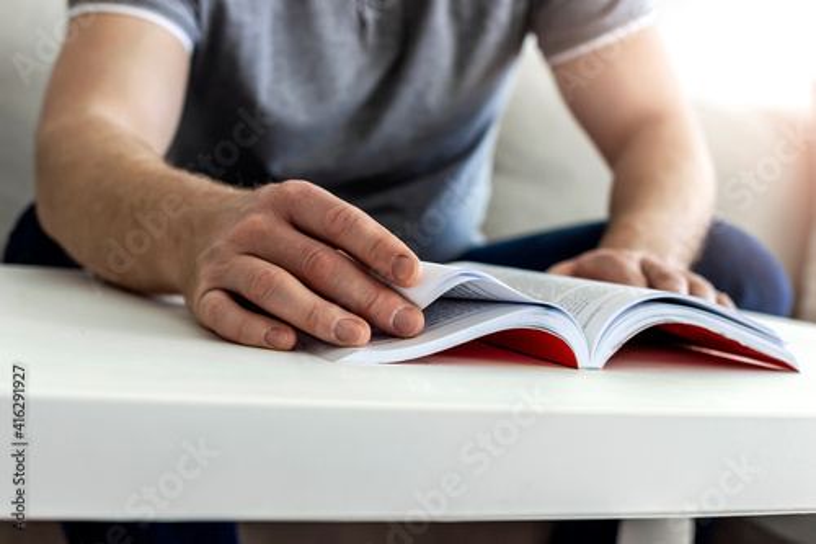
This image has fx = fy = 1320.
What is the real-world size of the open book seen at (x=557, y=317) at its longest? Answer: 27.0 cm
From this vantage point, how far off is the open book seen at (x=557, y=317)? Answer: 72.5 cm
